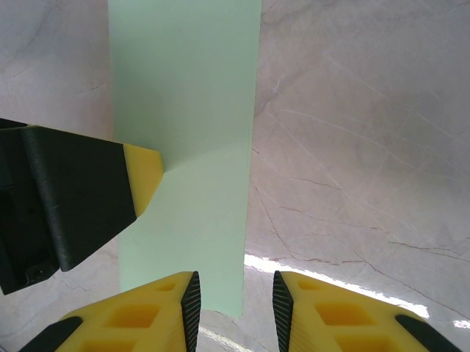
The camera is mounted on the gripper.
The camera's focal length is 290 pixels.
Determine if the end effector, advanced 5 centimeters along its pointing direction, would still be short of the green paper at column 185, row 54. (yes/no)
yes

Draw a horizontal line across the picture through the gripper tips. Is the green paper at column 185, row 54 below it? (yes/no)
No.

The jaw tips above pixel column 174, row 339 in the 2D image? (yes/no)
Yes.

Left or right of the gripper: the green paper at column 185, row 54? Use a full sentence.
To grasp the green paper at column 185, row 54, the jaws have to slide left.

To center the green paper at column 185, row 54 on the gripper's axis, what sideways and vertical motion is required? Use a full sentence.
The alignment correction needed for the green paper at column 185, row 54 in the gripper's own frame is 2.9 centimeters to the left and 6.3 centimeters up.

